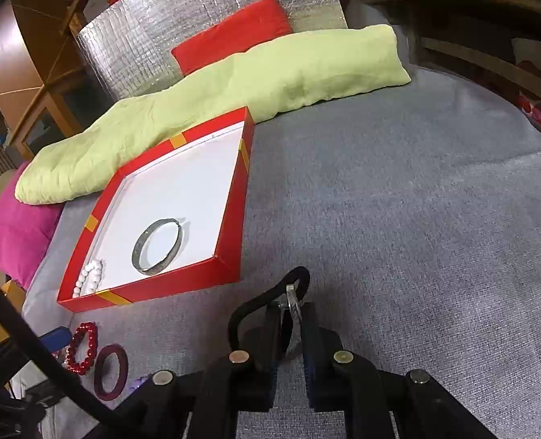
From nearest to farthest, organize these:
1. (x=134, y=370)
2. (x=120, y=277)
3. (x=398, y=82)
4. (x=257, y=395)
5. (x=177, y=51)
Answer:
(x=257, y=395) < (x=134, y=370) < (x=120, y=277) < (x=398, y=82) < (x=177, y=51)

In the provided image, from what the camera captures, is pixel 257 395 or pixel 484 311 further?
pixel 484 311

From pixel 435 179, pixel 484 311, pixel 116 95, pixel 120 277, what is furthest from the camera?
pixel 116 95

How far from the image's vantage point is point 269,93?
0.325 metres

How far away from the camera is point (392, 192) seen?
177 millimetres

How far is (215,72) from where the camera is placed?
0.390 m

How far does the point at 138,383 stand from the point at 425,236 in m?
0.231

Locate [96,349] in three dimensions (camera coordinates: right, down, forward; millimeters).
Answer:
(-172, 119, 172)

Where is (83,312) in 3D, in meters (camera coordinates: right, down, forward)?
(-0.227, 0.103, 0.220)

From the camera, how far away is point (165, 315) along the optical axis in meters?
0.171

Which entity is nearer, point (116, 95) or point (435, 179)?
point (435, 179)

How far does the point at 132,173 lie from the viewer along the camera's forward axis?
15.58 inches

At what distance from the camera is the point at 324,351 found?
7.8 cm

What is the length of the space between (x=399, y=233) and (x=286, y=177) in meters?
0.120

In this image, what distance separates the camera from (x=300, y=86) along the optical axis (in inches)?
12.50

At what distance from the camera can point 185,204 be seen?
25.6 cm

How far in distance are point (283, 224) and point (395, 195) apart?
9.1 centimetres

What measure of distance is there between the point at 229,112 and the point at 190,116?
0.258 ft

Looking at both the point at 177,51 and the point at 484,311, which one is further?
the point at 177,51

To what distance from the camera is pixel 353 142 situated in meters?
0.243

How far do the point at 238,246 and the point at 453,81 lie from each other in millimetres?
399

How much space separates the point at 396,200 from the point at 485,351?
124 millimetres

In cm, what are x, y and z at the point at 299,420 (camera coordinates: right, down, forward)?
(1.3, 10.0, 9.4)
